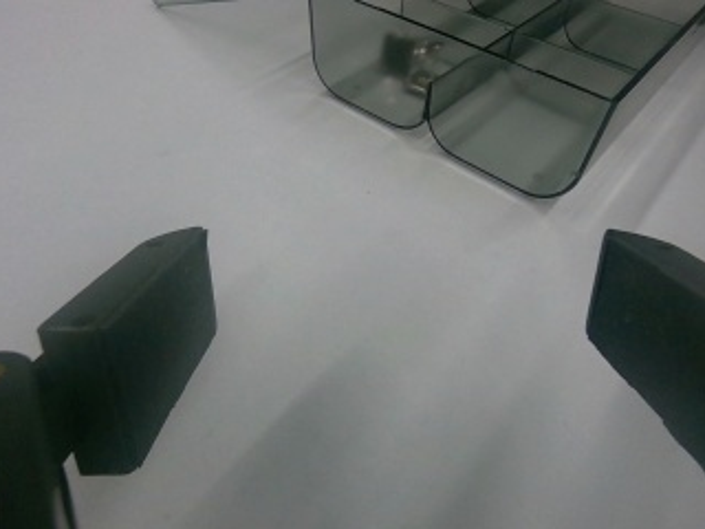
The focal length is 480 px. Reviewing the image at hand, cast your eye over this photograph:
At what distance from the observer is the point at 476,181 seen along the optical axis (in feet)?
0.58

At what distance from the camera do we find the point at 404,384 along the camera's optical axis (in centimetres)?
12.5

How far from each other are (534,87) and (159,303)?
124 millimetres

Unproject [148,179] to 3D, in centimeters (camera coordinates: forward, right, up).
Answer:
(17.7, -7.4, 3.1)

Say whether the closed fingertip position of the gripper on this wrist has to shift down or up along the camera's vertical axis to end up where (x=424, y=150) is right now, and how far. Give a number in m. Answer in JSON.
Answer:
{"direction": "up", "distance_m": 0.047}

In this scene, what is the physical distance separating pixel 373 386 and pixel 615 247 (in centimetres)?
6.9

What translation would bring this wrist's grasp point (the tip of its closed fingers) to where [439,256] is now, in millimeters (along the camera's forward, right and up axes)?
(42, 14, 4)

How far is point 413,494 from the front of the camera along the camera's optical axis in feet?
0.35

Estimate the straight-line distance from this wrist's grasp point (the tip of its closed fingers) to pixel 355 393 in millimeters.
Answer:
36

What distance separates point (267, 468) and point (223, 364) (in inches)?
1.20

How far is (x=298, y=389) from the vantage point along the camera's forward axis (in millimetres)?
124

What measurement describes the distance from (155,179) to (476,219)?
0.12 meters

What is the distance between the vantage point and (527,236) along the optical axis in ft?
0.52

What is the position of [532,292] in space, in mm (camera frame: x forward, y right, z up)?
(144, 55, -8)

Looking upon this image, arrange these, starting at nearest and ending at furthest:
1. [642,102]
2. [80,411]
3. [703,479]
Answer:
[80,411] → [703,479] → [642,102]

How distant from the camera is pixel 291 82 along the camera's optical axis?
22.1 cm

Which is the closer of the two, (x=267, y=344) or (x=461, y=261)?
(x=267, y=344)

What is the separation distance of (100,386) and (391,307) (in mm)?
89

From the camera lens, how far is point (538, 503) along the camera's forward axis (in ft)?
0.35

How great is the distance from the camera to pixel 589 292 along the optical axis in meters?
0.14

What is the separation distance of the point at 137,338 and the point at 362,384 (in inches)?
2.68

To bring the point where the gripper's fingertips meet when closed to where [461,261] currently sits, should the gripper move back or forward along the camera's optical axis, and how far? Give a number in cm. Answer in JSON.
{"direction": "forward", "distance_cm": 4.2}

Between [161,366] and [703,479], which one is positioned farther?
[703,479]

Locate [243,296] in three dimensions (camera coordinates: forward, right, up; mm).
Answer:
(143, -32, -9)

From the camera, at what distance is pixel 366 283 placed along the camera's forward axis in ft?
0.48

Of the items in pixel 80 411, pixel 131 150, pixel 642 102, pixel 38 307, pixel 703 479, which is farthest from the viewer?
pixel 642 102

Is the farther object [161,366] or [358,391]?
[358,391]
